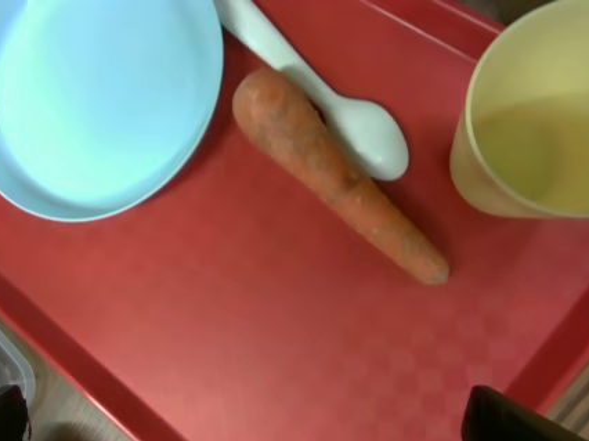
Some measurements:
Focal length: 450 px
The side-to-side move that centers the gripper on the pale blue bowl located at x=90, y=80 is 10.5 cm left.
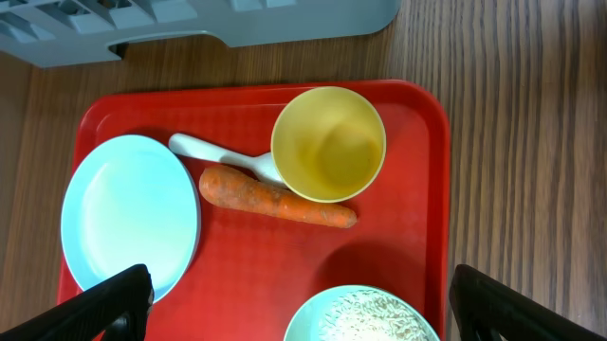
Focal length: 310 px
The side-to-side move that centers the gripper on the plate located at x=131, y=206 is 19.3 cm left.
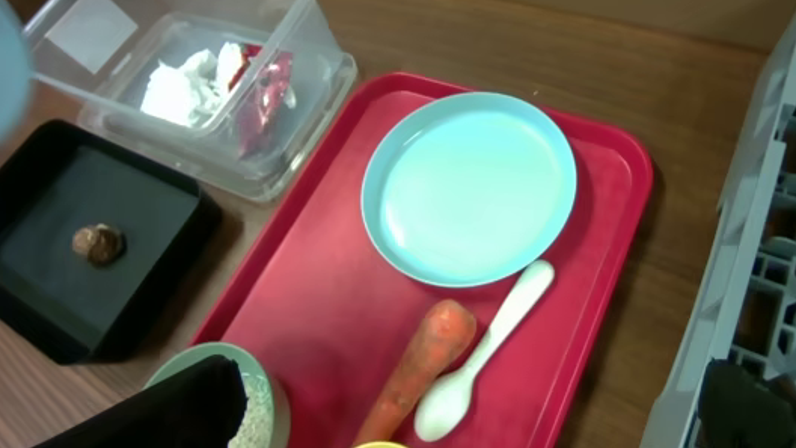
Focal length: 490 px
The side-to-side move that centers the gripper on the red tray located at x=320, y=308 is 12.6 cm left.
